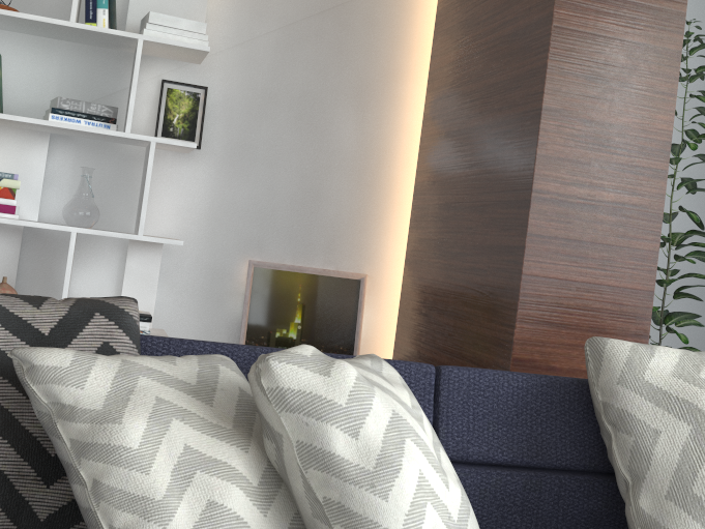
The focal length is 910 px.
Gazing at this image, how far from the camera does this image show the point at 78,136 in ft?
11.2

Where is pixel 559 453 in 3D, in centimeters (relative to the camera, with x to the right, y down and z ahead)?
(38, 34, 170)

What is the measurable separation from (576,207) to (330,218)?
4.11 feet

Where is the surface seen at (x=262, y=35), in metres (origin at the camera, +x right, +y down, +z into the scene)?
(-0.37, -0.93, 3.65)

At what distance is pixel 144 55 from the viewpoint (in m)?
3.53

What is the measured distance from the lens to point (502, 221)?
291cm

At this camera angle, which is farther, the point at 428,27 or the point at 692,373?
the point at 428,27

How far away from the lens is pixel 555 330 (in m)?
2.78

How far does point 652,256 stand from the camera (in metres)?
2.86

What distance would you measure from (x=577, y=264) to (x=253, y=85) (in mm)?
1560

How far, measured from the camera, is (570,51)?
2751mm

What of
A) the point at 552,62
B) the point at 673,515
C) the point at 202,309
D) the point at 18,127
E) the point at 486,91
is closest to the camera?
the point at 673,515

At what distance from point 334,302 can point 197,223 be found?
65cm

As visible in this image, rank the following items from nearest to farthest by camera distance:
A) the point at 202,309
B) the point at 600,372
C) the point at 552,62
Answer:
the point at 600,372 < the point at 552,62 < the point at 202,309

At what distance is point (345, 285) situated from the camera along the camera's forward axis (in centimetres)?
380

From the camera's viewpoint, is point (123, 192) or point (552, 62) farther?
point (123, 192)

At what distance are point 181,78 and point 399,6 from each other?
97cm

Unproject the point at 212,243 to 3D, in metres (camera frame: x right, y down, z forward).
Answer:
(-0.56, -0.08, 3.64)

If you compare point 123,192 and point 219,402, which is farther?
point 123,192

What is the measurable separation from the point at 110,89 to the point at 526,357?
1.89 metres

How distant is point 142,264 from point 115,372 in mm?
2350

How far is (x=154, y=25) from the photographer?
3.28 m

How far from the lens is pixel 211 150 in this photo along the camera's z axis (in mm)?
3621
